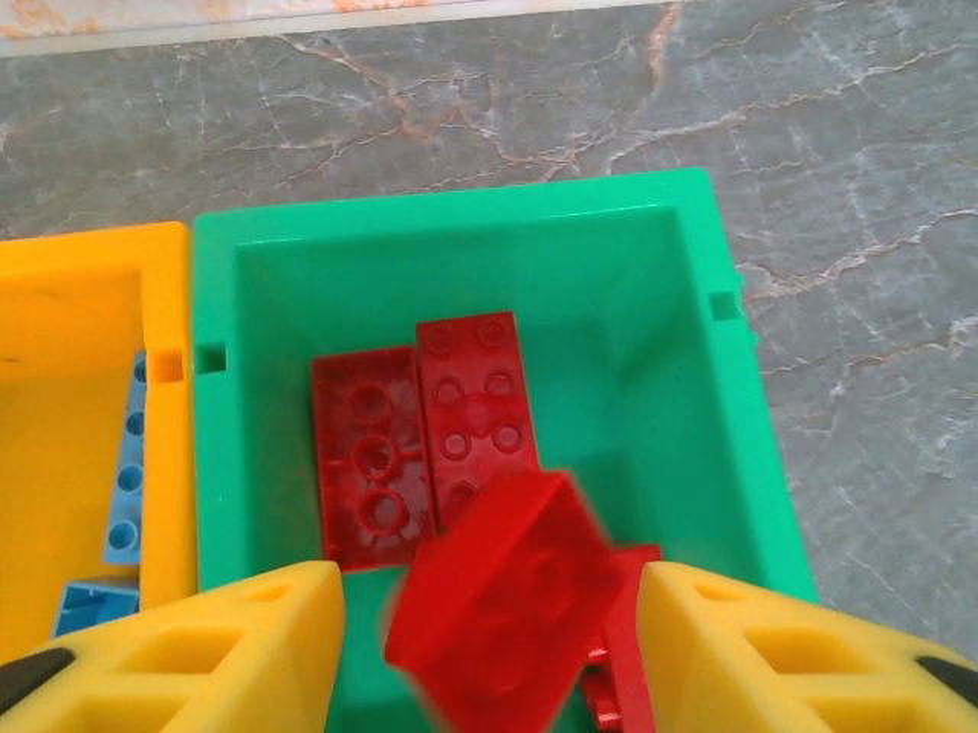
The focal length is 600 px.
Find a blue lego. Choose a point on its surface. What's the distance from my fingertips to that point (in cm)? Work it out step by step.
Where the fingertips would meet: pixel (489, 590), depth ≈ 9.4 cm
Blue lego: pixel (119, 550), depth ≈ 16.8 cm
Ahead = object depth - fingertip depth = 16.8 - 9.4 = 7.4 cm
Right of the fingertips ≈ -10.3 cm
Down from the fingertips ≈ 1.7 cm
Straight-line distance = sqrt(ahead^2 + right^2 + down^2) = sqrt(7.4^2 + (-10.3)^2 + 1.7^2) = 12.8 cm
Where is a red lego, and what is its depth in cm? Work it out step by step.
Pixel: (375, 495)
Edges: (359, 353), (382, 564)
Span in pixels = sqrt((382 - 359)^2 + (564 - 353)^2) = 212 px
Physical span ≈ 6.2 cm
Depth = focal length * physical span / span in pixels = 600 * 6.2 / 212 = 17.5 cm
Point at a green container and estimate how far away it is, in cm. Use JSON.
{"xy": [613, 271], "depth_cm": 16.1}
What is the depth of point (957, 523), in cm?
19.8
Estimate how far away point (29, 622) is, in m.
0.183
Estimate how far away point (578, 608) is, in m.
0.110
